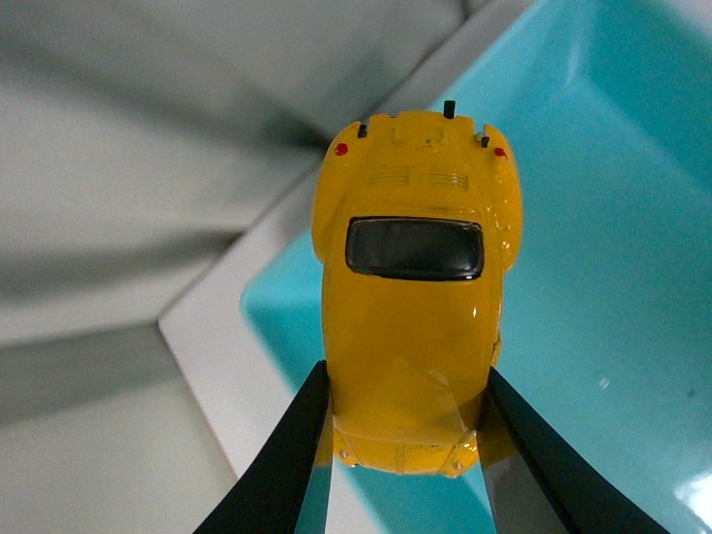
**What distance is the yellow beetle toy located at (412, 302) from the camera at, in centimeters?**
8.6 centimeters

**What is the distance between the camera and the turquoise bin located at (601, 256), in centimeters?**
26.3 centimeters

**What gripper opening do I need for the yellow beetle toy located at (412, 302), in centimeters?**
3.6 centimeters

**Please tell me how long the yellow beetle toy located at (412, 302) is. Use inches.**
3.1 inches

